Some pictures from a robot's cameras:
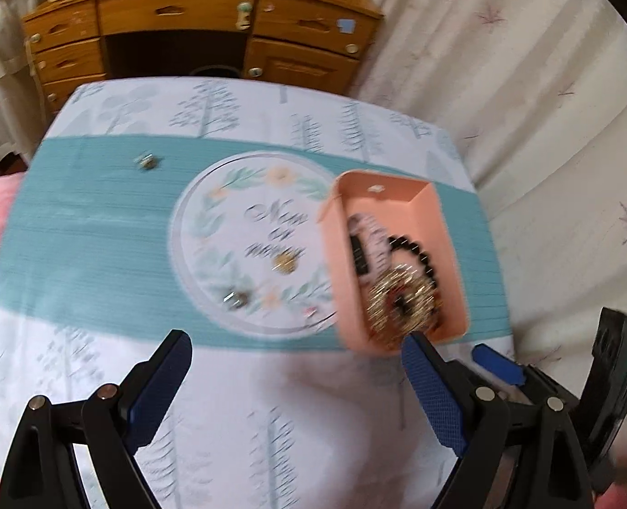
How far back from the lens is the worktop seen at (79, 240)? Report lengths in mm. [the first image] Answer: 207 millimeters.
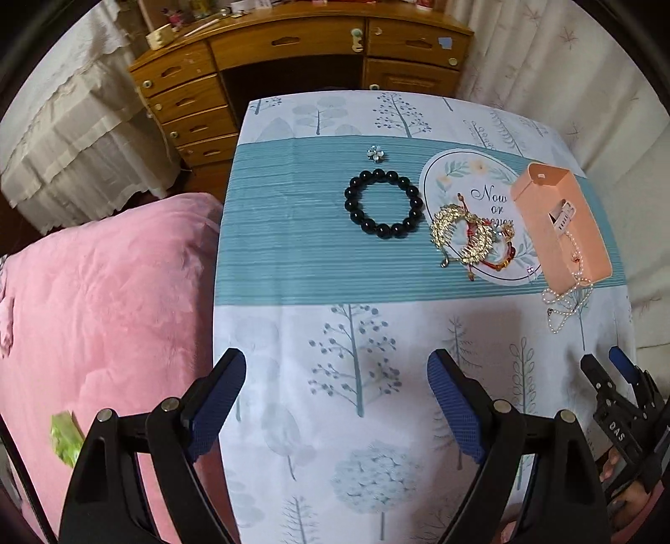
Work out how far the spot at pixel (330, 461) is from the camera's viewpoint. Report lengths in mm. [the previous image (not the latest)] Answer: 204 millimeters.
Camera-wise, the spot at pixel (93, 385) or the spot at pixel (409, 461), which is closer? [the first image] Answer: The spot at pixel (93, 385).
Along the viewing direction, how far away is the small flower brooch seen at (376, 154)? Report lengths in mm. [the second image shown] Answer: 287 millimeters.
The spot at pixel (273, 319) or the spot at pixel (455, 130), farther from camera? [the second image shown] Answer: The spot at pixel (455, 130).
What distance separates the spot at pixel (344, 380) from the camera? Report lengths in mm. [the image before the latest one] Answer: 238 millimeters.
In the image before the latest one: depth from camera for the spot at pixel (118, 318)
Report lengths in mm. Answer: 197 millimeters.
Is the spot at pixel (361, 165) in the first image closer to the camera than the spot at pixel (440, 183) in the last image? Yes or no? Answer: No.
